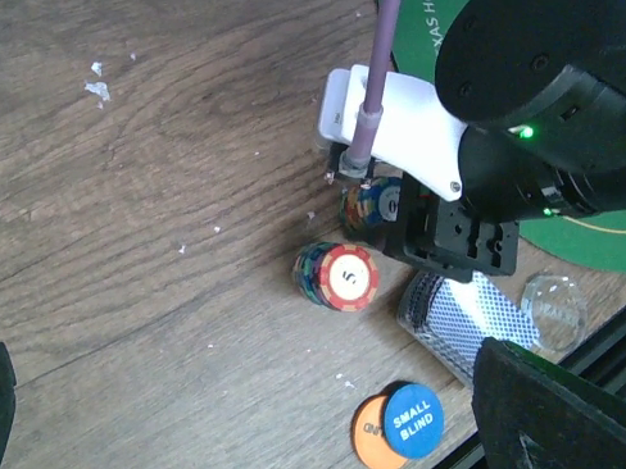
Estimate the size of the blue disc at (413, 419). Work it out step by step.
True size ≈ 4.7 cm
Edges: (413, 385), (413, 458)
Apparent size = 458 − 385 = 73 px
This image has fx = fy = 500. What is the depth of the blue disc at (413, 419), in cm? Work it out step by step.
Depth = focal length × true size ÷ apparent size = 500 × 4.7 ÷ 73 = 32.2 cm
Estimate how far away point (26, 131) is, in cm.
29.9
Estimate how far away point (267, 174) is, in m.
0.344
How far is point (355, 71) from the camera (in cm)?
24.3
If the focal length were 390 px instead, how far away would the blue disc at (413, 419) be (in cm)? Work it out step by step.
Depth = focal length × true size ÷ apparent size = 390 × 4.7 ÷ 73 = 25.1 cm
